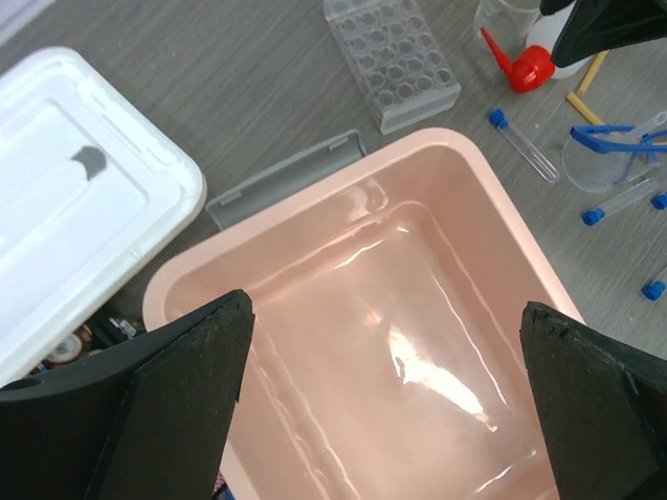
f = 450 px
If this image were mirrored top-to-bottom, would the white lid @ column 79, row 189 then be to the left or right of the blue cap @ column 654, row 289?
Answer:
Left.
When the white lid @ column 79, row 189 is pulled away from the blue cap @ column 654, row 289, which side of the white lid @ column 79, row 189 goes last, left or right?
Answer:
Right.
